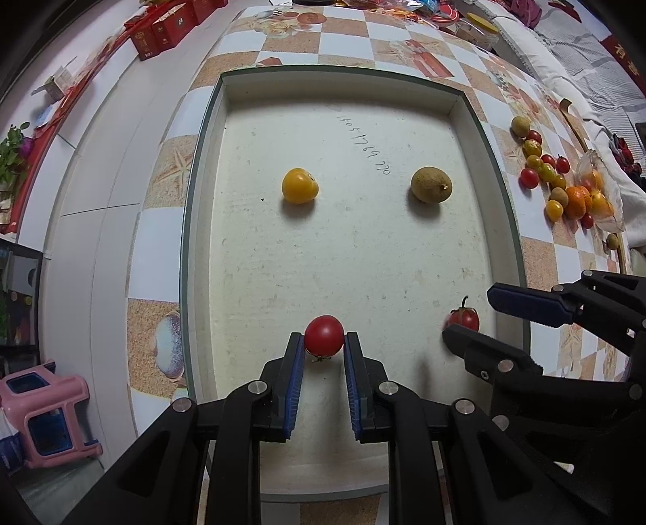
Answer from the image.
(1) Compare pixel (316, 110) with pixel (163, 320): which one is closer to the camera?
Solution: Pixel (163, 320).
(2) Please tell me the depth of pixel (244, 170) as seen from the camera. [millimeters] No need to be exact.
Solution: 159 mm.
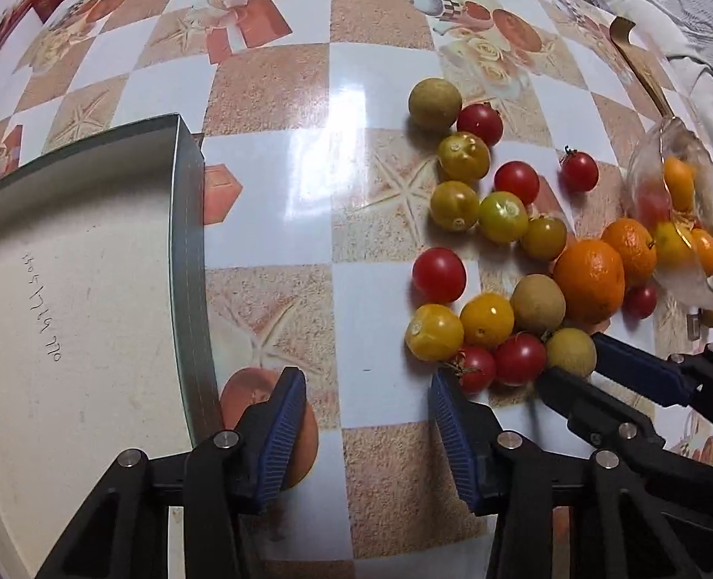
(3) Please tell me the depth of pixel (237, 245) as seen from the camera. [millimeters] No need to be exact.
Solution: 118 mm.
